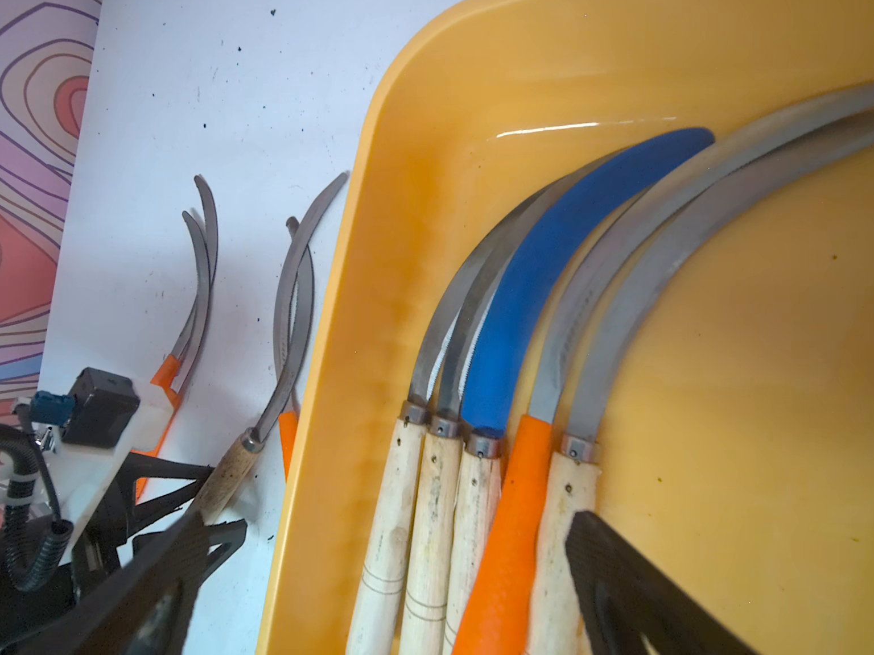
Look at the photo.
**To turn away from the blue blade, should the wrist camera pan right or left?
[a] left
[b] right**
a

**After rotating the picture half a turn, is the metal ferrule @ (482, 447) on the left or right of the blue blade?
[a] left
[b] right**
b

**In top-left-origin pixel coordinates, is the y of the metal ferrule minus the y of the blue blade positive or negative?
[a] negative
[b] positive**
b

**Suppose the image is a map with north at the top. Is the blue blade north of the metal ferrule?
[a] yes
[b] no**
a

